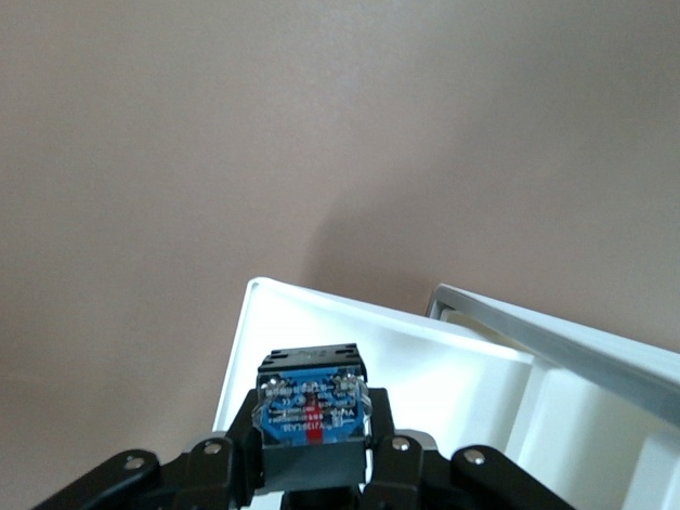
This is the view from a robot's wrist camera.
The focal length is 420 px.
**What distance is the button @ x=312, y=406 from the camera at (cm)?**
12.6 centimetres.

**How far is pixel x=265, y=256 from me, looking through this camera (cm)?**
I'd estimate 32.4 centimetres.

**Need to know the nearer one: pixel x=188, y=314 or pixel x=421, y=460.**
Pixel x=421, y=460, it seems.

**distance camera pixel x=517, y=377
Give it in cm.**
Close to 28.0 centimetres.

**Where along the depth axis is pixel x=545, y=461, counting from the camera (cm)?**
I'd say 19.1 centimetres.

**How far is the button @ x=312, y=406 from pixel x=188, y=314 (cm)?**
It's about 22.4 centimetres.

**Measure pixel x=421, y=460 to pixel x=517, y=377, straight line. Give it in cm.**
Close to 19.8 centimetres.

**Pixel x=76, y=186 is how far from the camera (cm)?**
Looks like 30.9 centimetres.

